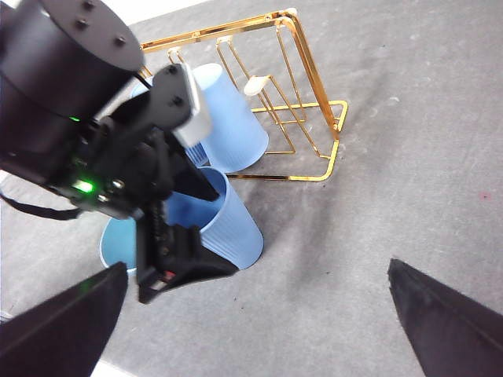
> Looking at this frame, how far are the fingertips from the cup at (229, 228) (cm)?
21.3
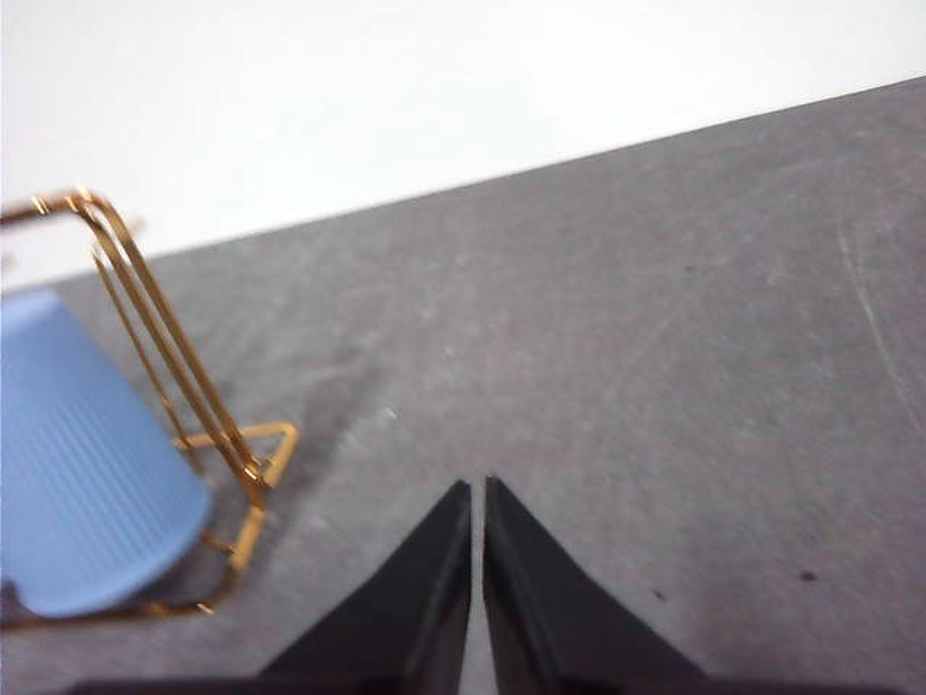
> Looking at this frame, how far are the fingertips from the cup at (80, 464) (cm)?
19.3
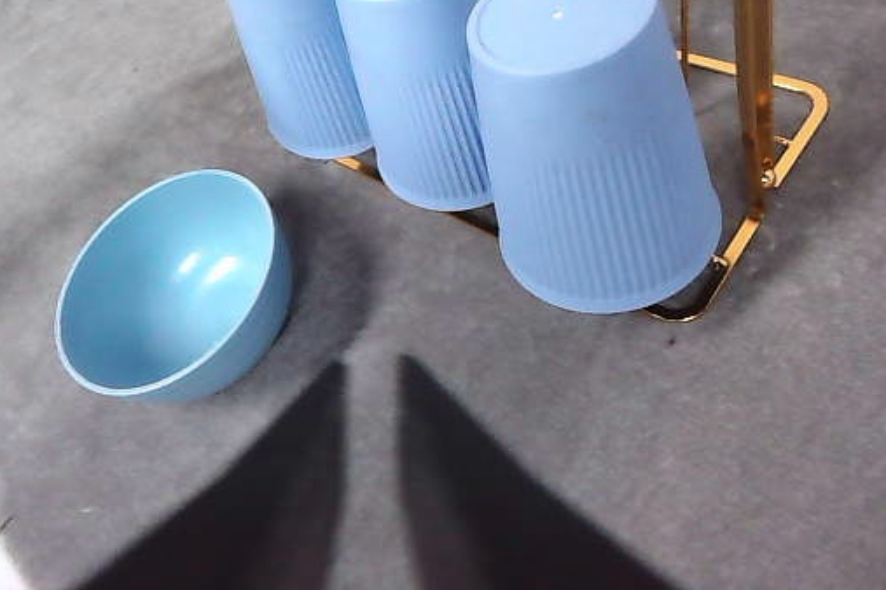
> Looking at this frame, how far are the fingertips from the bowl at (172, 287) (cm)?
31.7
